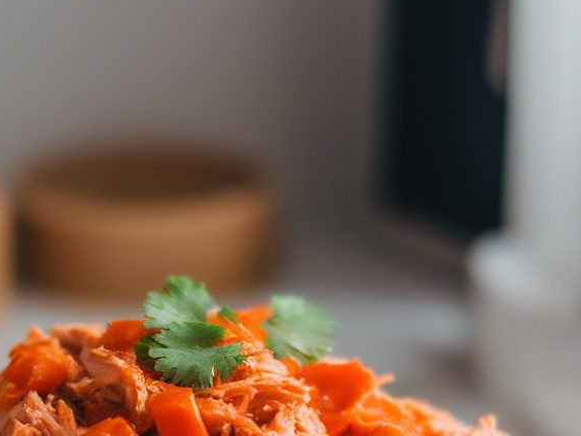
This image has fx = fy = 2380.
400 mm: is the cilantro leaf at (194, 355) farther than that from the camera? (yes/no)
yes
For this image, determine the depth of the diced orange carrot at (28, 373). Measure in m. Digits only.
0.599
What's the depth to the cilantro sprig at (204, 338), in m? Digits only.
0.592
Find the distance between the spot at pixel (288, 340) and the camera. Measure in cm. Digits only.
61.8
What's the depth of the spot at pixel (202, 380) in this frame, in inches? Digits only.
22.9
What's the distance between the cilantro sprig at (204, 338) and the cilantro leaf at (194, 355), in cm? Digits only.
0.7
